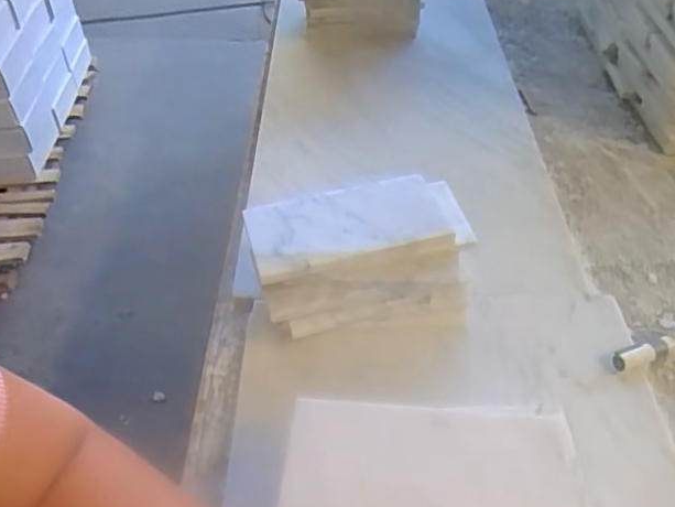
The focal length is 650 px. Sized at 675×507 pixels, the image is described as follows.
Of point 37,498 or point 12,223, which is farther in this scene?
point 12,223

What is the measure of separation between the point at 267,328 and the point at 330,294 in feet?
0.24

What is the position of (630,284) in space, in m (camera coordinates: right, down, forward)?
(0.250, 0.027, 0.549)

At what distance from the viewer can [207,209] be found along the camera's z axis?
1.57 meters

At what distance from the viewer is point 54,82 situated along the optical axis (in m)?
1.52

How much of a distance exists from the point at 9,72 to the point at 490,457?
1358 mm

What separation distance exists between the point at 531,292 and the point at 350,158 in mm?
227

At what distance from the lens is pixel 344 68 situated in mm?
776

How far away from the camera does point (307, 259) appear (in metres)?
0.46

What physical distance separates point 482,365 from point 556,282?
0.10 meters

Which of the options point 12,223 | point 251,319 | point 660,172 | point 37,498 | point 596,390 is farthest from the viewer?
point 12,223

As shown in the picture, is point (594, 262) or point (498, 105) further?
point (498, 105)

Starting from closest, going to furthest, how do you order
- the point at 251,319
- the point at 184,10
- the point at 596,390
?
the point at 596,390
the point at 251,319
the point at 184,10

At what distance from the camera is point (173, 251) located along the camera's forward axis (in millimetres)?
1559

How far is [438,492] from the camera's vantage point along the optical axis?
0.35m

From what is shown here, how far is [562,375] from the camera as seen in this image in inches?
18.86

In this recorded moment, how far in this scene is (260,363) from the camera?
1.641 feet

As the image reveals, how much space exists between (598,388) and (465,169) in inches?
10.04

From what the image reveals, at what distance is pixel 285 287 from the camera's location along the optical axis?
1.543ft

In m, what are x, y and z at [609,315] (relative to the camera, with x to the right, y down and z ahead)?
(0.218, 0.050, 0.517)

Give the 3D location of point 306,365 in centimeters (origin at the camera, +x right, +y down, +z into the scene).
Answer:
(-2.3, 8.4, 49.2)

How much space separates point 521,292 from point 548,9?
498mm

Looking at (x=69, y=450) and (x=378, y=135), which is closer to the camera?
(x=69, y=450)
